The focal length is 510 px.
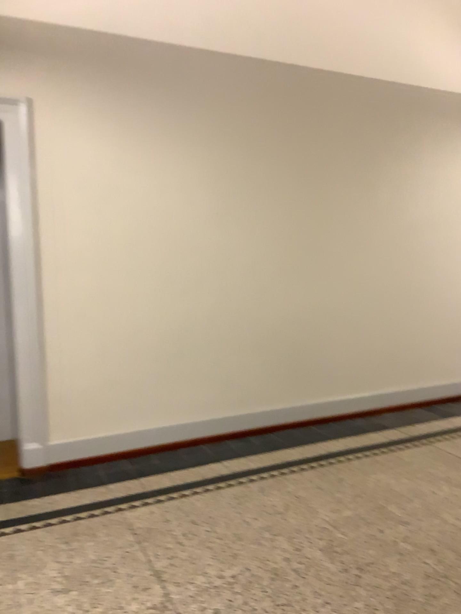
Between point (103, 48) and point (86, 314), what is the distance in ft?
6.05

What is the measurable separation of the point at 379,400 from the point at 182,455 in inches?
80.9

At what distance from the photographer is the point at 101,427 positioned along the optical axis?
3.74 meters

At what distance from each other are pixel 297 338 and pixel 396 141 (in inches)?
80.3

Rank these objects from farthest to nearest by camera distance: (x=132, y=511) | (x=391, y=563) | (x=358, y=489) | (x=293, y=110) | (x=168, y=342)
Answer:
(x=293, y=110) > (x=168, y=342) > (x=358, y=489) > (x=132, y=511) > (x=391, y=563)

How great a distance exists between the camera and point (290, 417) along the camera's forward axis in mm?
4410

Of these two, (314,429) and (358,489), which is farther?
(314,429)

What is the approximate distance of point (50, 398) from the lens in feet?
11.7

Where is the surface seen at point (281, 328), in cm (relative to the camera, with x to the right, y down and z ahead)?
(42, 20, 434)

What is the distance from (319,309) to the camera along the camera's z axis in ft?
14.8

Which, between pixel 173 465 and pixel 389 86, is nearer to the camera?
pixel 173 465

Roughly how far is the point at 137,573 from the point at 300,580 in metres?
0.75

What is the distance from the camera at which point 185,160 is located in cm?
385

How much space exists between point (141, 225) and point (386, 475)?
2434 millimetres

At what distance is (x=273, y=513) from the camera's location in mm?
2955

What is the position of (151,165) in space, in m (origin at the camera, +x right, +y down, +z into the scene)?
(-0.58, -1.02, 3.74)

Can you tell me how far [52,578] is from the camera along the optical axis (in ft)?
7.76

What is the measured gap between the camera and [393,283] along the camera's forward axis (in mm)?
4848

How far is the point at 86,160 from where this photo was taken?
354 centimetres

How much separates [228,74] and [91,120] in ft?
3.75

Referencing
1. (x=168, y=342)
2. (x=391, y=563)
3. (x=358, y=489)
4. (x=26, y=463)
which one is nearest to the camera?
(x=391, y=563)

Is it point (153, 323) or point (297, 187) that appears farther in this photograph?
point (297, 187)

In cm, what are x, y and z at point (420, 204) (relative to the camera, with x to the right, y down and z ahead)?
(180, -97, 490)
